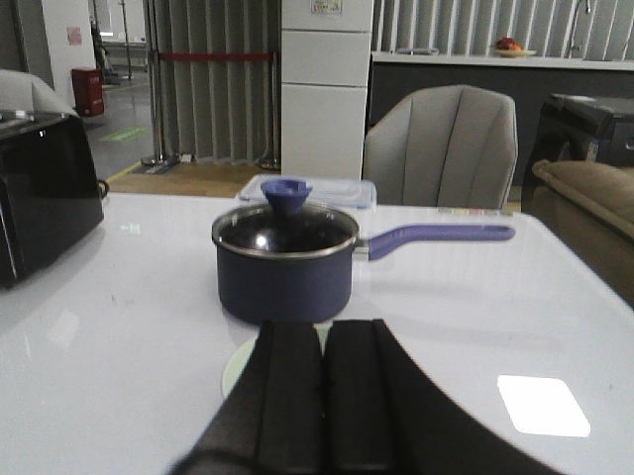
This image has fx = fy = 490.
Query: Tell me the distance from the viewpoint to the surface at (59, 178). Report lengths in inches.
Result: 26.1
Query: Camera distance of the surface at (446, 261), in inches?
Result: 28.5
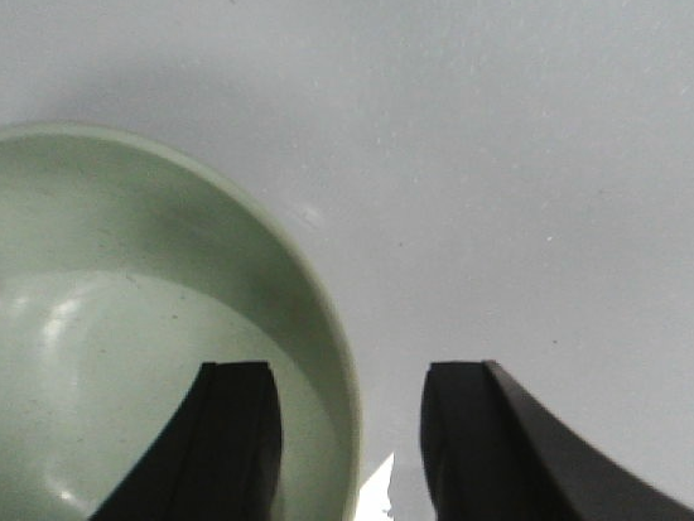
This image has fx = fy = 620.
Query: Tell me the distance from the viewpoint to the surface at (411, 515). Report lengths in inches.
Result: 7.8
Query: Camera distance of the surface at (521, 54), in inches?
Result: 7.4
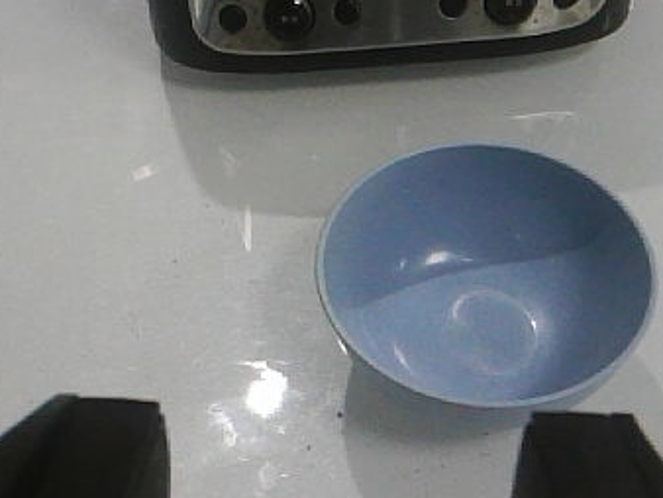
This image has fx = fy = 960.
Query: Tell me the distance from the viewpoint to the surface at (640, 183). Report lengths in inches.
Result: 19.1
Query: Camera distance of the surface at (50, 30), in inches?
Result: 23.0
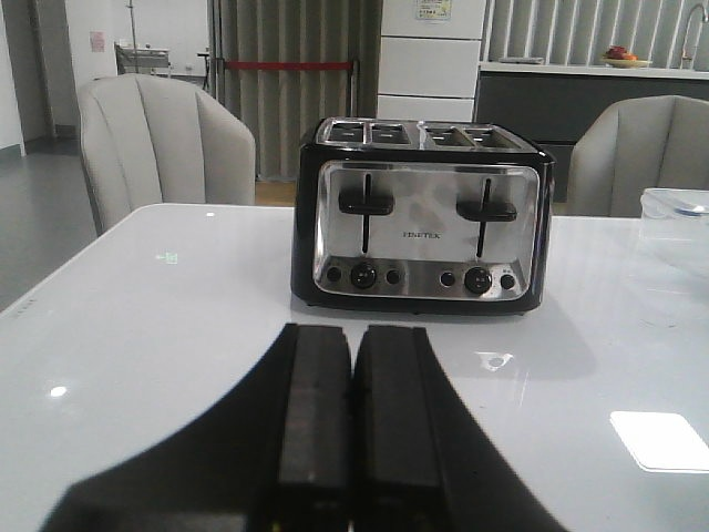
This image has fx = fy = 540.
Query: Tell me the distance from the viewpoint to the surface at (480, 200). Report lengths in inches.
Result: 20.8
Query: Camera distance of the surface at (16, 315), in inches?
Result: 21.5
